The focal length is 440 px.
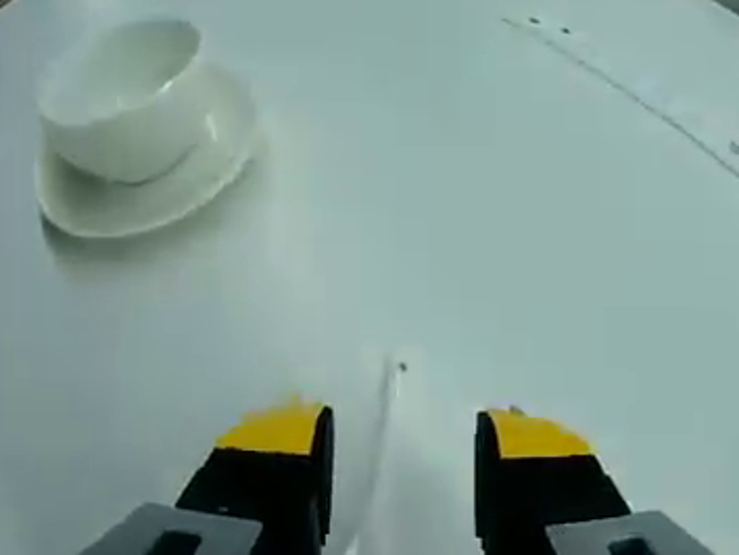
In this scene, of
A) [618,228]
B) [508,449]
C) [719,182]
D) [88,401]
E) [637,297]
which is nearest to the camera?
[508,449]

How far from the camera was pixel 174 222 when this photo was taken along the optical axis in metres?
0.213

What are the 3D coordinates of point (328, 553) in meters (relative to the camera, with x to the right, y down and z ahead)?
(-0.017, 0.104, 0.140)

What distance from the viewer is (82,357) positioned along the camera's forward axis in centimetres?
17.2

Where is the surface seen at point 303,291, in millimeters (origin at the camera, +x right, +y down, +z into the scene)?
(-29, 6, 197)

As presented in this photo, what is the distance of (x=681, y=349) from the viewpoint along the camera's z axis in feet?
0.598

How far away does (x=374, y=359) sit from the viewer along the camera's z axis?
0.182 meters

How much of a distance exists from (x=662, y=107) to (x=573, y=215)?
0.180 meters

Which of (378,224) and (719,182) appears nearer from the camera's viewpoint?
(378,224)

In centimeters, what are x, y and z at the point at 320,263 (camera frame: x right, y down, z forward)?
(-2.3, -0.6, 20.5)

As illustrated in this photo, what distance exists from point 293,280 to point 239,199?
0.191 ft

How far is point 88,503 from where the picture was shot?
0.139 m

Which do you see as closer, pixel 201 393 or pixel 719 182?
pixel 201 393

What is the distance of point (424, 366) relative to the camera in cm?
18.1

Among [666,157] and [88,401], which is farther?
[666,157]

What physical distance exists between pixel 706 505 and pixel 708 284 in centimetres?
12.9

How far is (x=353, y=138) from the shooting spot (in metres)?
0.250

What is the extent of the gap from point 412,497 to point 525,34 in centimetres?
37.3

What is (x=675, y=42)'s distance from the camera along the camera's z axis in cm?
36.9

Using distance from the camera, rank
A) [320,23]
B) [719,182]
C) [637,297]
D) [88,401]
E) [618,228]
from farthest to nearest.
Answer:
1. [320,23]
2. [719,182]
3. [618,228]
4. [637,297]
5. [88,401]

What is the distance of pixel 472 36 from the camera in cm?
32.3

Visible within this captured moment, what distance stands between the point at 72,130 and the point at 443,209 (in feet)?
0.613

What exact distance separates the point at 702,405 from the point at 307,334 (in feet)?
0.633
